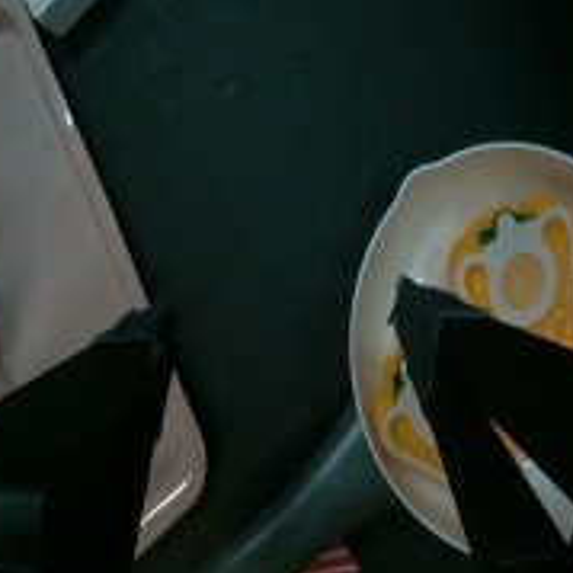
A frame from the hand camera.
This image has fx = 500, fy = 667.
Guess how far the white pan seen at column 433, row 497 is from the lens. Report lengths in cm. Answer: 20.0 cm
Is pixel column 36, row 366 or is pixel column 369, row 337 the farther one from the camera? Answer: pixel column 36, row 366
In the actual world, the fried egg seen at column 516, row 260 is how far from pixel column 369, row 337, in cm? Answer: 6.0 cm
Which one's nearer, the fried egg seen at column 516, row 260 or pixel column 280, row 171? Answer: the fried egg seen at column 516, row 260
Which one is more in the foreground, pixel column 385, row 280 or pixel column 97, row 267? Answer: pixel column 385, row 280
Work out how far pixel column 267, row 180 is from the camera's viewpoint. Report lengths in cm. Answer: 23.2 cm
What's the distance from my viewpoint to pixel column 344, row 440, in cm? Answer: 20.6 cm
